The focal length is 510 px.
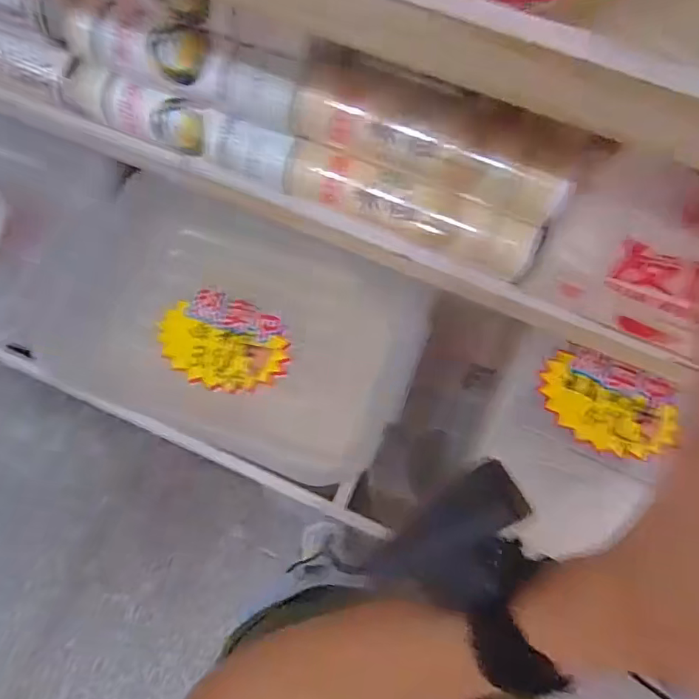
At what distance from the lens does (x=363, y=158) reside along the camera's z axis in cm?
46.8

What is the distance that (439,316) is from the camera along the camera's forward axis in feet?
2.724

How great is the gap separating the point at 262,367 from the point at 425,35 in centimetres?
40.6

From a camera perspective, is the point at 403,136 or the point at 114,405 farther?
the point at 114,405

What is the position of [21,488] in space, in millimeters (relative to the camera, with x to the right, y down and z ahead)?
(-1004, 426, 1546)

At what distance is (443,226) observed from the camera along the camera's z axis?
1.567 feet

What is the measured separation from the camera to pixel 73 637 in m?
1.289

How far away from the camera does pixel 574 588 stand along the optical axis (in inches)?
7.50

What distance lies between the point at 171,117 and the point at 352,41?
30.4cm

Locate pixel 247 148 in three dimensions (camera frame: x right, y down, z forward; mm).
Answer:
(-102, -202, 507)

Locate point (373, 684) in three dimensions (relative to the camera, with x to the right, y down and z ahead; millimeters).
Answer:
(14, 190, 288)

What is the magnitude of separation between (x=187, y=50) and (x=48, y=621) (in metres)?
1.427

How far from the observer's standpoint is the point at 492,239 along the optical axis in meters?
0.469

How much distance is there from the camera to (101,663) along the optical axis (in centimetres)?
127.6

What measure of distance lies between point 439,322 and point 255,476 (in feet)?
1.247

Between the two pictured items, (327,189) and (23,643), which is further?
(23,643)

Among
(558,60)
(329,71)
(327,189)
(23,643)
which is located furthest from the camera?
(23,643)

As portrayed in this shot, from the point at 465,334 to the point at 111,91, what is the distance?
0.581m

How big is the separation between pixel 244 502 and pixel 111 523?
1.164 feet

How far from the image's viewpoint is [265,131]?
48.9cm

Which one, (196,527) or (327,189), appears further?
(196,527)

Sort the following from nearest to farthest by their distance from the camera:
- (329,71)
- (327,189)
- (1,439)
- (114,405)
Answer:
(329,71) → (327,189) → (114,405) → (1,439)

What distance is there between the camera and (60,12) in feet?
1.621
